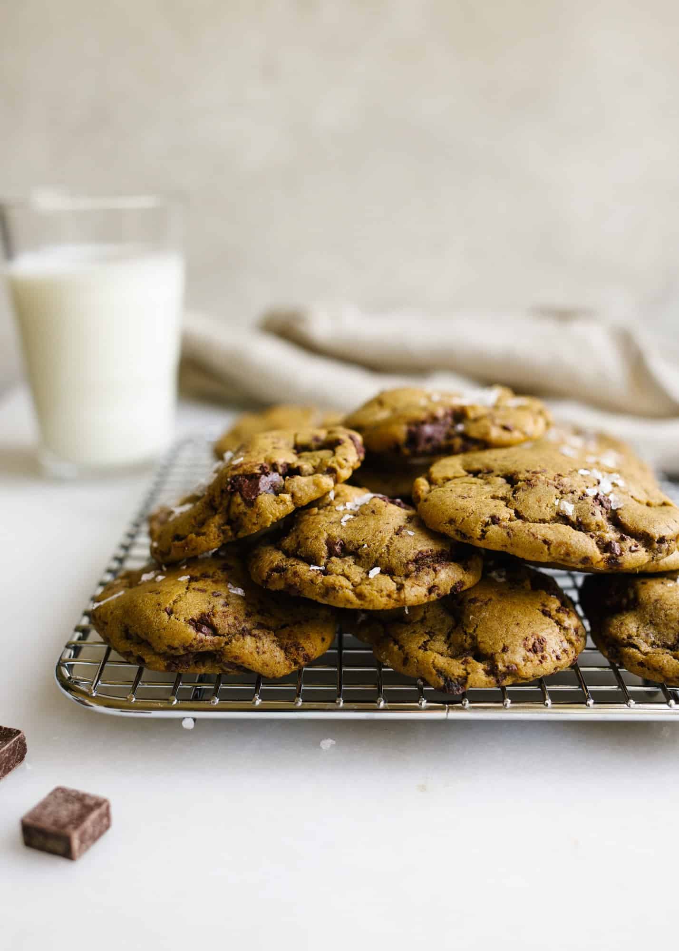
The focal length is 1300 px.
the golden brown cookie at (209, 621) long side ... 78 mm
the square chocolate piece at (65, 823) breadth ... 21 mm
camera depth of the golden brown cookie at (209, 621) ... 415 mm
